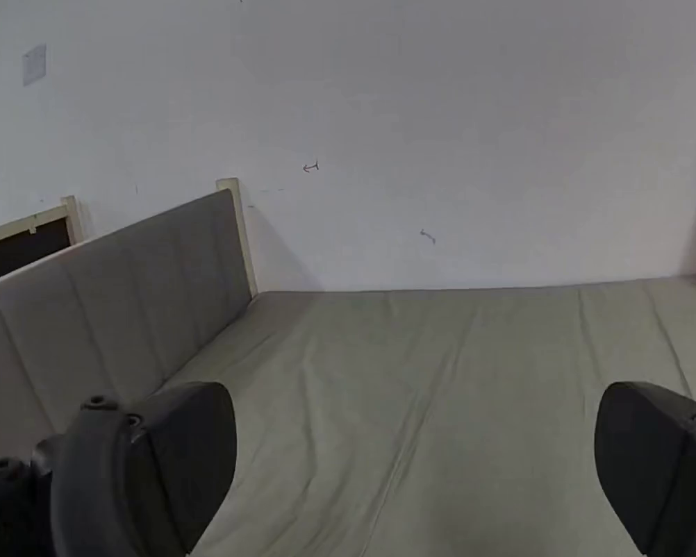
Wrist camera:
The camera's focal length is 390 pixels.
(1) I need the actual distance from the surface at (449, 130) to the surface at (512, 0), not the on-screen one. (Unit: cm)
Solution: The segment joining the surface at (449, 130) and the surface at (512, 0) has a length of 40.4 cm.
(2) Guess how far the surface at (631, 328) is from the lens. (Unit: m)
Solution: The surface at (631, 328) sits 0.767 m from the camera.
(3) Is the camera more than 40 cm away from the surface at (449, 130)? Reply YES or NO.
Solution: YES.
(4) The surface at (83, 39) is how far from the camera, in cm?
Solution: The range from the camera to the surface at (83, 39) is 116.1 cm.
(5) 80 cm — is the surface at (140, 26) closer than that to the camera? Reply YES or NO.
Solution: NO.
